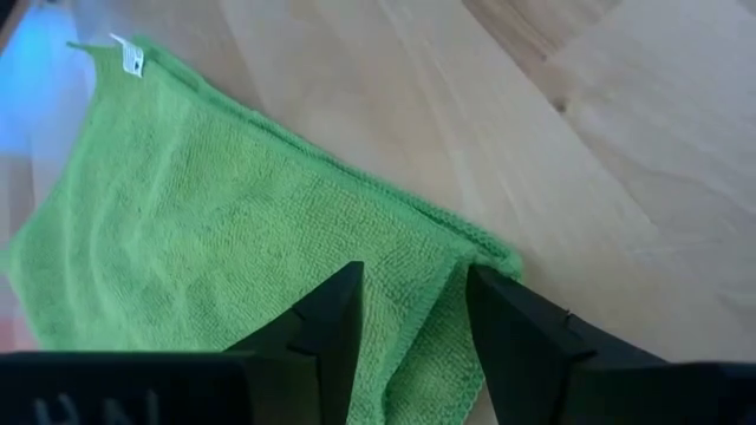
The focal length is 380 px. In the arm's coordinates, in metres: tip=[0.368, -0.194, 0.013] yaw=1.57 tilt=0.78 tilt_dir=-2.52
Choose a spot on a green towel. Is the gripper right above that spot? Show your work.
Green towel: pixel (203, 216)
Where the gripper would land: (437, 286)
Offset right in the picture ~ -0.120 m
Offset up in the picture ~ 0.039 m
Picture right, in the arm's axes = (cos(yaw), sin(yaw)) = (cos(1.57), sin(1.57)) = (0.001, 1.000)
Picture up, in the arm's axes = (-sin(yaw), cos(yaw)) = (-1.000, 0.001)
Move = offset right * picture right + offset up * picture up = -0.120 * (0.001, 1.000) + 0.039 * (-1.000, 0.001) = (-0.039, -0.120) m
Goal = tip + move = (0.368, -0.194) + (-0.039, -0.120) = (0.329, -0.314) m
Length of the move = sqrt((-0.039)**2 + (-0.120)**2) = 0.126 m
Lined up (within 0.02 m)? 0.126 >= 0.02, so no
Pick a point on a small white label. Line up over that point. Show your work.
Small white label: pixel (132, 52)
Where the gripper would land: (437, 286)
Offset right in the picture ~ -0.197 m
Offset up in the picture ~ 0.156 m
Picture right, in the arm's axes = (cos(yaw), sin(yaw)) = (cos(1.57), sin(1.57)) = (0.001, 1.000)
Picture up, in the arm's axes = (-sin(yaw), cos(yaw)) = (-1.000, 0.001)
Move = offset right * picture right + offset up * picture up = -0.197 * (0.001, 1.000) + 0.156 * (-1.000, 0.001) = (-0.156, -0.197) m
Goal = tip + move = (0.368, -0.194) + (-0.156, -0.197) = (0.212, -0.391) m
Length of the move = sqrt((-0.156)**2 + (-0.197)**2) = 0.251 m
Lined up already (within 0.02 m)? 0.251 >= 0.02, so no
